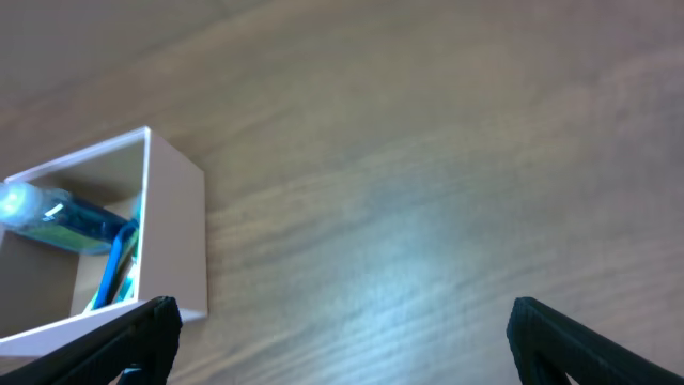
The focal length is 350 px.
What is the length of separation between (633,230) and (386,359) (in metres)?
0.250

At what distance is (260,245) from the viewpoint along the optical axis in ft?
1.297

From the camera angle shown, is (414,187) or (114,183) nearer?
(414,187)

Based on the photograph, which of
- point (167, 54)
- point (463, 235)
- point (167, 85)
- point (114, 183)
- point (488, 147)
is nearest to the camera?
point (463, 235)

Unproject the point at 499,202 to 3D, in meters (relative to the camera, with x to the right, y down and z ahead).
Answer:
(0.162, 0.012, 0.348)

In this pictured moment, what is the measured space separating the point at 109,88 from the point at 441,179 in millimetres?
589

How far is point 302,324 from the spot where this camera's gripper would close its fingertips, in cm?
27.0

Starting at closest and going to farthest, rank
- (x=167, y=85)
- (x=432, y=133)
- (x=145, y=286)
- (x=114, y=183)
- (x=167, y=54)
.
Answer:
1. (x=145, y=286)
2. (x=432, y=133)
3. (x=114, y=183)
4. (x=167, y=85)
5. (x=167, y=54)

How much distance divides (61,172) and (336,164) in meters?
0.326

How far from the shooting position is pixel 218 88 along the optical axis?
0.532m

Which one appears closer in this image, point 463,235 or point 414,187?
point 463,235

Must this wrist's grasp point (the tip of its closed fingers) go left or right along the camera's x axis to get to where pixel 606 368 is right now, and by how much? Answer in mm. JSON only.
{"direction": "right", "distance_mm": 48}

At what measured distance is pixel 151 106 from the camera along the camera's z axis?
554 millimetres

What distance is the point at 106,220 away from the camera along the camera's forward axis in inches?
15.72

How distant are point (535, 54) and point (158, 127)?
52.9 cm

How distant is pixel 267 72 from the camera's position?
519mm

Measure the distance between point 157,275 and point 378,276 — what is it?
208mm

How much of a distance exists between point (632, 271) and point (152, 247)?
0.425m

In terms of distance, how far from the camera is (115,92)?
595mm

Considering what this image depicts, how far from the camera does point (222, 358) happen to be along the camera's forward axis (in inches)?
13.70

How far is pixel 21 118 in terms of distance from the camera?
2.075ft

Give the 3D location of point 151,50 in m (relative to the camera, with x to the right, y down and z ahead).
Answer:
(-0.340, -0.254, 0.623)

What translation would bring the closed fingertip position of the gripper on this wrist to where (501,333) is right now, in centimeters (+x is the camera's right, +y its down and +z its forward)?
(14.1, 8.8, 20.4)

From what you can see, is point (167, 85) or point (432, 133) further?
point (167, 85)

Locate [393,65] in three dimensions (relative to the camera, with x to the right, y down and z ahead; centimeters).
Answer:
(7.4, -16.7, 46.3)

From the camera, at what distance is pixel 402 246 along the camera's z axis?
13.93 inches

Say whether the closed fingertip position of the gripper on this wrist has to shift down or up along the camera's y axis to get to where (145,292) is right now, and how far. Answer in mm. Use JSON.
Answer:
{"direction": "down", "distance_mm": 52}
